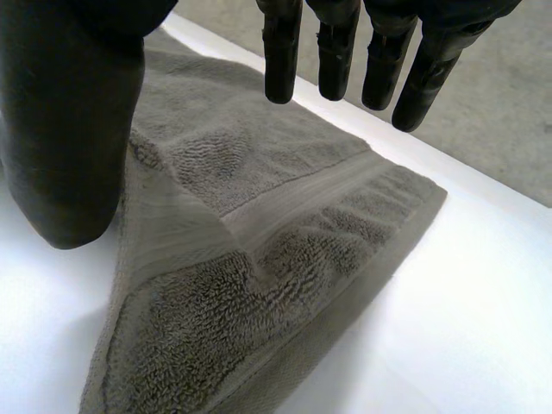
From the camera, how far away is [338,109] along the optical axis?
0.61 metres

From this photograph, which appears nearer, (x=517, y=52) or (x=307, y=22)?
(x=517, y=52)

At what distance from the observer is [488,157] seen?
0.58 meters

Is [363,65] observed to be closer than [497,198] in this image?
No

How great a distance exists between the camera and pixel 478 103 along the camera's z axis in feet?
1.86

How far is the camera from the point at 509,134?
0.56 meters

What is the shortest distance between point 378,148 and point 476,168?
21.6 cm

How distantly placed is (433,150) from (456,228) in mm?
260

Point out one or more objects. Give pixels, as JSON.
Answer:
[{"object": "towel", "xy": [259, 224]}]

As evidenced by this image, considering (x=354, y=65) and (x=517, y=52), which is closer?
(x=517, y=52)

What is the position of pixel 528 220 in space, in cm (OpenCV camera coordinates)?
(35.7, 2.3, 47.1)

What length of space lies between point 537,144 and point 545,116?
44 millimetres

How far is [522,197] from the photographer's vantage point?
0.54 metres

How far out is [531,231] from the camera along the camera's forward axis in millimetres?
446

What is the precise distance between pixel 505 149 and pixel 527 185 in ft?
0.23

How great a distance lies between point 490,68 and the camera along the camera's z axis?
54.6 cm

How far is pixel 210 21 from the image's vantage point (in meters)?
0.82

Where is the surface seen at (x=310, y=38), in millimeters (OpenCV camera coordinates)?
(76, -340, 694)
